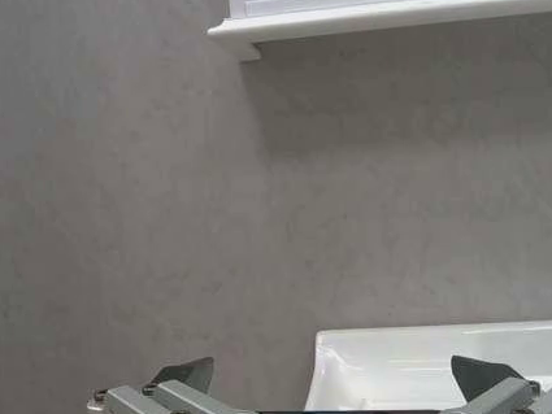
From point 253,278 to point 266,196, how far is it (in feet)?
0.381

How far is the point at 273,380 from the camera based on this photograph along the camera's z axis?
72.5 centimetres

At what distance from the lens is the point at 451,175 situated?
0.650m

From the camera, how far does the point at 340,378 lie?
2.108 feet

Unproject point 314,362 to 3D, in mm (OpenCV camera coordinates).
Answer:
(55, 222, 710)

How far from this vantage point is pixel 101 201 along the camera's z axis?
74.0 cm

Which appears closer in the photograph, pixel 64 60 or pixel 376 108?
pixel 376 108

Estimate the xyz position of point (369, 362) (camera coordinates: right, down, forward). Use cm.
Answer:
(12.3, 20.5, 65.1)

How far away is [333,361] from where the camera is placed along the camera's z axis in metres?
0.653

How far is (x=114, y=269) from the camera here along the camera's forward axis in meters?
0.748

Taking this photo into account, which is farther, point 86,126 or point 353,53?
point 86,126

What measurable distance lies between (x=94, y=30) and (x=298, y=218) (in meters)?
0.372

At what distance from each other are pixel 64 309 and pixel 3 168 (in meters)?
0.222

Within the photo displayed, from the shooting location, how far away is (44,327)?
0.777m

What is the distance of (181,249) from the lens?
0.728 m

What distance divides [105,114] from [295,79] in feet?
0.874

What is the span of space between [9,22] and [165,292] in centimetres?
42.6

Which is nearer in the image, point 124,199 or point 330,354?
point 330,354

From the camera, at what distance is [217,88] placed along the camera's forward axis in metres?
0.695

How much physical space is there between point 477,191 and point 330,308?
9.81 inches

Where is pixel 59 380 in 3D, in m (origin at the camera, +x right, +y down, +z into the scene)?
(-0.333, 0.268, 0.783)
